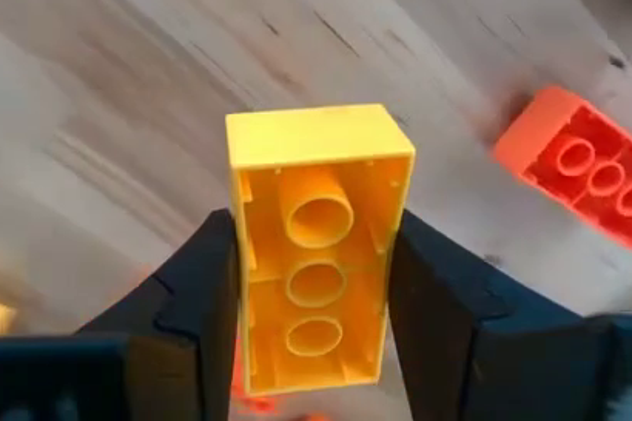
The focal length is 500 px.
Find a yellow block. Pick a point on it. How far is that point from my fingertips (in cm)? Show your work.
Where the fingertips would meet: pixel (304, 231), depth ≈ 10.9 cm
Yellow block: pixel (315, 245), depth ≈ 9.4 cm
Ahead = object depth − fingertip depth = 9.4 − 10.9 = -1.5 cm
Right of the fingertips ≈ 0.1 cm
Down from the fingertips ≈ 0.0 cm
Total distance = √(ahead² + right² + down²) = √((-1.5)² + 0.1² + 0.0²) = 1.5 cm
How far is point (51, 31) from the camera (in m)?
0.161
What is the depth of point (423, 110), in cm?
18.3
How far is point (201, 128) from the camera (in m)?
0.177
